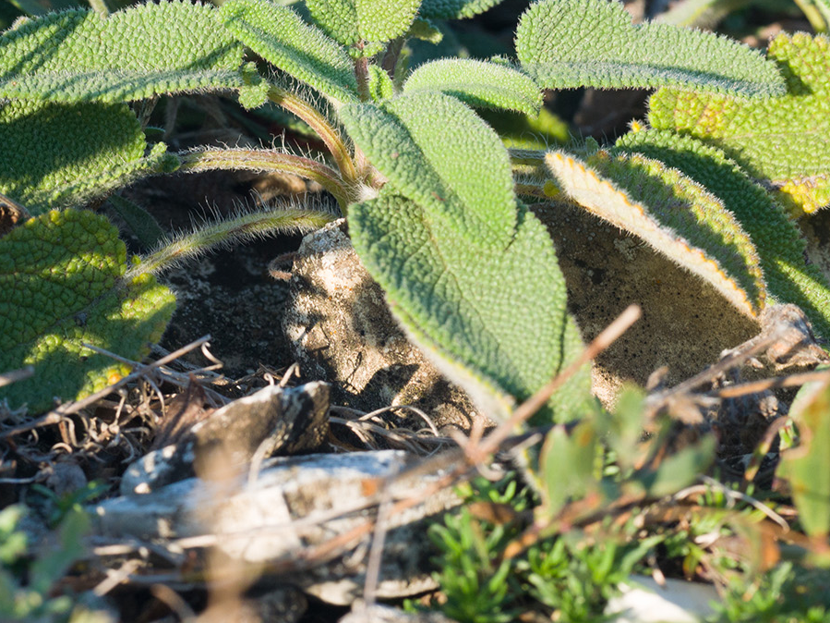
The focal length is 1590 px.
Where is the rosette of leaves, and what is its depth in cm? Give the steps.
Pixel: (387, 112)
Edges: (30, 19), (756, 278)
Span in pixels = sqrt((756 - 30)**2 + (278 - 19)**2) = 771 px
Physical span ~ 11.8 cm
Distance from the camera = focal length * physical span / span in pixels = 1590 * 11.8 / 771 = 24.3 cm
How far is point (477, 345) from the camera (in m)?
0.214
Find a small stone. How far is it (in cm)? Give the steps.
Pixel: (304, 519)
Edges: (91, 512), (456, 505)
Span in pixels = sqrt((456 - 91)**2 + (512 - 505)**2) = 365 px
Physical span ~ 4.7 cm
Distance from the camera = focal length * physical span / span in pixels = 1590 * 4.7 / 365 = 20.5 cm
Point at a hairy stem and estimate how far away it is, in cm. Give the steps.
Pixel: (230, 234)
Edges: (124, 275), (330, 214)
Span in pixels = sqrt((330 - 124)**2 + (275 - 214)**2) = 215 px
Physical span ~ 3.3 cm
Distance from the camera = focal length * physical span / span in pixels = 1590 * 3.3 / 215 = 24.4 cm
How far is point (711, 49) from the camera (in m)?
0.247
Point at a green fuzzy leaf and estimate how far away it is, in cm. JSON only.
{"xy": [8, 164], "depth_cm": 24.7}
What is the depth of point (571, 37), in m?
0.255
